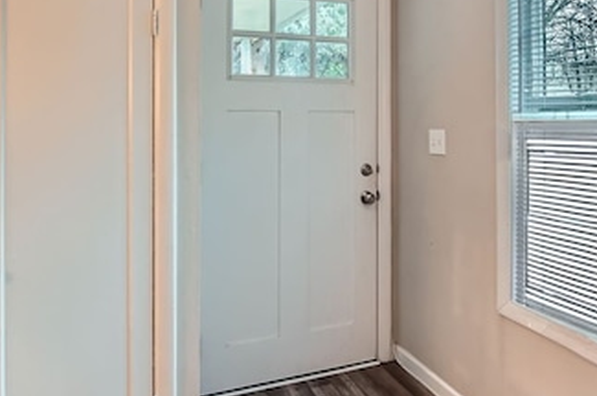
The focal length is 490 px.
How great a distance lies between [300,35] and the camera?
2476 mm

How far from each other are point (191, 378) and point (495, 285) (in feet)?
4.07

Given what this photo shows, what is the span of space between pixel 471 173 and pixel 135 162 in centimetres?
141

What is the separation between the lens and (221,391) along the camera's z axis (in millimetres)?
2568

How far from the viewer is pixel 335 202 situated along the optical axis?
8.77ft

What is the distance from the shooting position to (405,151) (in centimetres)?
267

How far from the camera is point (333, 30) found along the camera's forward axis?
254cm

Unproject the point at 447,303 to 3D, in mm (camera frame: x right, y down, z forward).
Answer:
(712, 485, 2426)

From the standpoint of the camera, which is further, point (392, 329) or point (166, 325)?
point (392, 329)

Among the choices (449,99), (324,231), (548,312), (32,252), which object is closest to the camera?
(32,252)

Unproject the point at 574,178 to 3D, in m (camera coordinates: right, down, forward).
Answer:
(0.97, -0.08, 1.72)

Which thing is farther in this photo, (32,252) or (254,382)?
(254,382)

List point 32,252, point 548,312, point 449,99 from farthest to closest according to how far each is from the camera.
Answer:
point 449,99 > point 548,312 > point 32,252

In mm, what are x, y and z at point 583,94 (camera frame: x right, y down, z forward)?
(982, -361, 1639)

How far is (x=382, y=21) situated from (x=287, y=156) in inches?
36.6

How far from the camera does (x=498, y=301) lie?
2073 mm

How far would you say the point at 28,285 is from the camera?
1583 mm

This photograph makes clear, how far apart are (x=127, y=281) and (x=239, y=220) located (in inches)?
34.3

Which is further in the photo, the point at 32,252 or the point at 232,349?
the point at 232,349

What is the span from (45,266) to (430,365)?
6.10ft

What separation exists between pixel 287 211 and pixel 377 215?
0.53m

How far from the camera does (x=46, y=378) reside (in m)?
1.64

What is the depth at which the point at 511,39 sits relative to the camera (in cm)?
188
